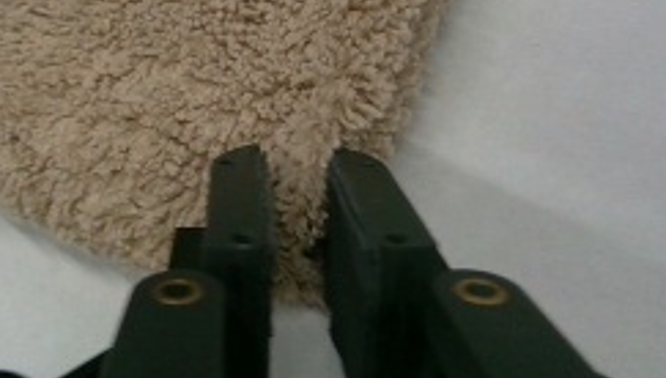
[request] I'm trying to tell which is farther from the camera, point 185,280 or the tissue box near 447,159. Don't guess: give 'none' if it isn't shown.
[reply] none
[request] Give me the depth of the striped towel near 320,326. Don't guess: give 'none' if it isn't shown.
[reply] none
